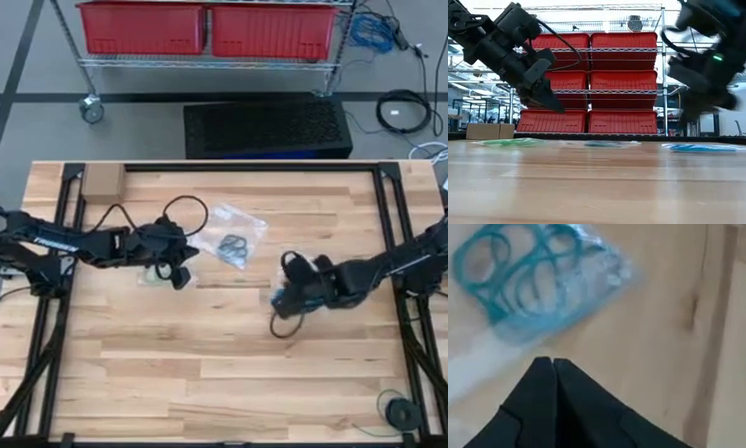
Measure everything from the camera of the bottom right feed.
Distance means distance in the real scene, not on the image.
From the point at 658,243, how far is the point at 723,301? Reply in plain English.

Approximately 5.1 cm.

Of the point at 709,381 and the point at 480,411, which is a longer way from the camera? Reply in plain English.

The point at 709,381 is further.

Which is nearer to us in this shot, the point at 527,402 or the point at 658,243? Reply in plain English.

The point at 527,402 is closer to the camera.

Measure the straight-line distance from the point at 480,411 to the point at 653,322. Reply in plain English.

10.4 cm or so.

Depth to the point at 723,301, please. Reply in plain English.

Approximately 24.2 cm.

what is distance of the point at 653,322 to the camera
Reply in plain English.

It's about 22.2 cm away.

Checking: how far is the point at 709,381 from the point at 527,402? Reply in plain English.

Roughly 15.3 cm in a straight line.

